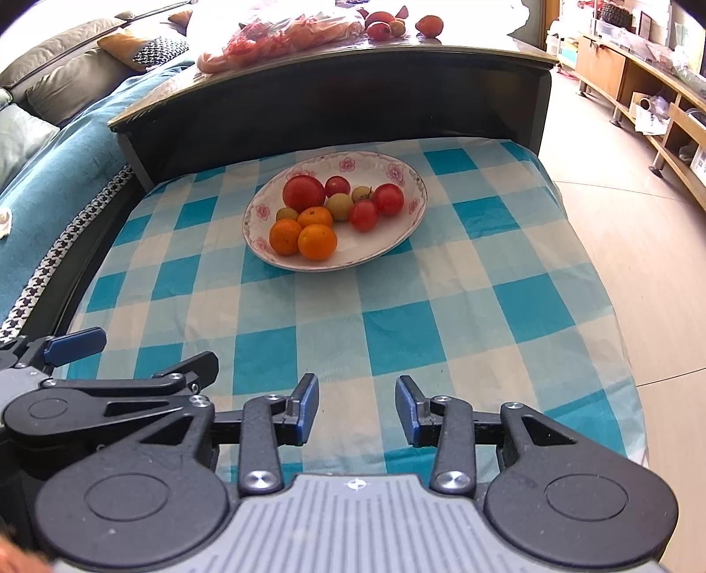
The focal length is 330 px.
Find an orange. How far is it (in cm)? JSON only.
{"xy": [317, 241], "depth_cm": 27.4}
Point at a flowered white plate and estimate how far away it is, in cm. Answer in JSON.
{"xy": [364, 168], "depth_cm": 35.1}
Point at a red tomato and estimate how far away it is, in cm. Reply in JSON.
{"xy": [388, 198], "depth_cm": 29.7}
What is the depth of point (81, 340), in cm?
16.3
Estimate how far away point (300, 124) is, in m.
0.39
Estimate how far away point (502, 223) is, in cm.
29.6
